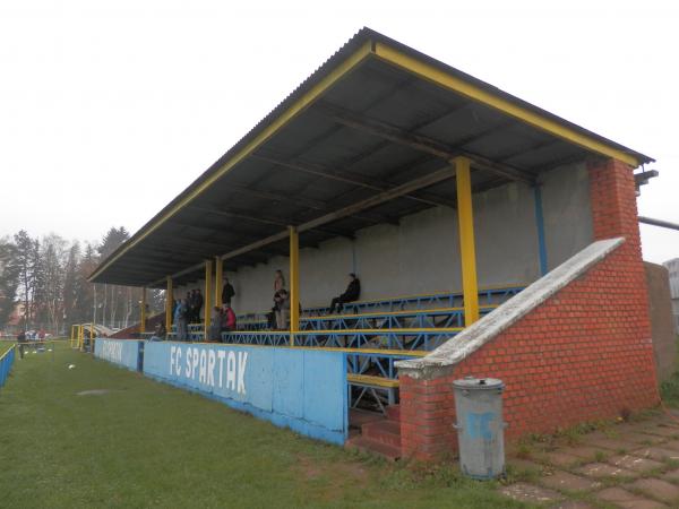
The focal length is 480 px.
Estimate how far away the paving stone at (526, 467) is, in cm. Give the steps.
Edge pixels: (507, 465), (544, 467)
Actual size ≈ 34.4 cm
Apparent size = √((544 − 507)² + (467 − 465)²) = 37 px
Distance from the camera = focal length × actual size / apparent size = 480 × 34.4 / 37 = 446.3 cm
